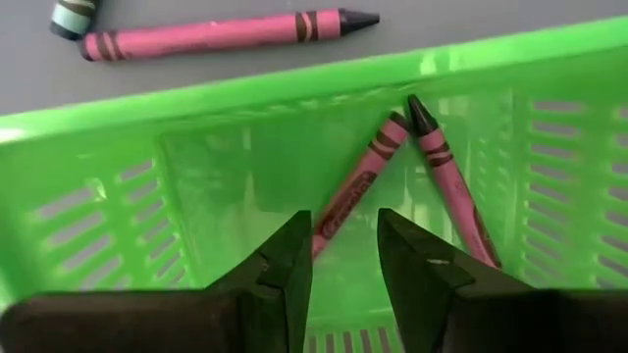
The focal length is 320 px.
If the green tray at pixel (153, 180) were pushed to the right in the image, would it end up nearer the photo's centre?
Yes
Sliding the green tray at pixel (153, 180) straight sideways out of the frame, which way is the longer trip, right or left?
Right
